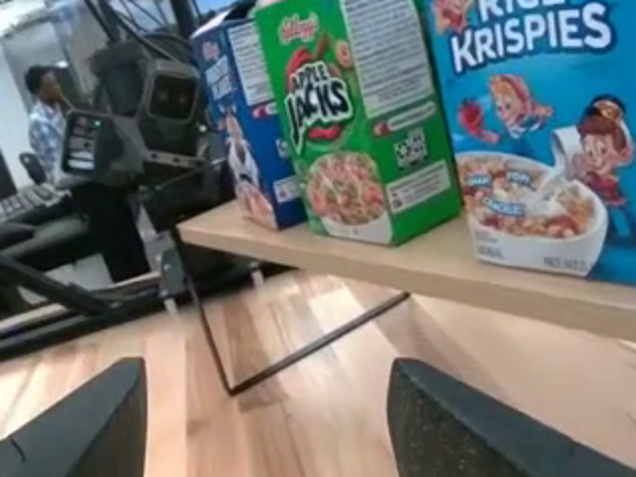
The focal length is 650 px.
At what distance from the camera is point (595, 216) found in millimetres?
230

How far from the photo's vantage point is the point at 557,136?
0.230 meters

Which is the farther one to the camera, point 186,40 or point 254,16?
point 186,40

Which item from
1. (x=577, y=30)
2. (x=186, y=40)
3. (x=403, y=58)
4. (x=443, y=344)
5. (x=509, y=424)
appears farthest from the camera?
(x=186, y=40)

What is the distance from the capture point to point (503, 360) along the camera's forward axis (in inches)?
17.59

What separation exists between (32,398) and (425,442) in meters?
0.610

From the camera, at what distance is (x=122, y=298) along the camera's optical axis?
76.5 cm

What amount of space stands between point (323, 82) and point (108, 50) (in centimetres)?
32.2

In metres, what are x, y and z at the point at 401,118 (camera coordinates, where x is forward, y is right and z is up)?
(0.312, 0.036, 0.054)

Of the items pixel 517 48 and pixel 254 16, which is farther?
pixel 254 16

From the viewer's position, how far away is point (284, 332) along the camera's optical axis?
56.4 cm

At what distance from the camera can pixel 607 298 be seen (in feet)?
0.744

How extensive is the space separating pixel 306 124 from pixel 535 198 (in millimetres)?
134

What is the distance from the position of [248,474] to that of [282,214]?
16.1cm

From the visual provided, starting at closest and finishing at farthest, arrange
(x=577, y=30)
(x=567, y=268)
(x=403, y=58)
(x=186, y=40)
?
(x=577, y=30), (x=567, y=268), (x=403, y=58), (x=186, y=40)

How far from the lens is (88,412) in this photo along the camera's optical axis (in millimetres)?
77

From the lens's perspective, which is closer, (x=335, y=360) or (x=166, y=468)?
(x=166, y=468)

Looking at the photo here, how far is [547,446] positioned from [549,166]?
17.2 cm

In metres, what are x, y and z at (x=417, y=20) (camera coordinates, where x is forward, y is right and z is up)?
(0.311, 0.043, 0.098)

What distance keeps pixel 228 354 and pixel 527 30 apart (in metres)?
0.396

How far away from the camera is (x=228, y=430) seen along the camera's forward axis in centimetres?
44.2

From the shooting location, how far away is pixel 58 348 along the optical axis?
725 mm

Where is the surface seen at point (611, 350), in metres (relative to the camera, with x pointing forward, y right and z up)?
(0.429, 0.176, -0.069)
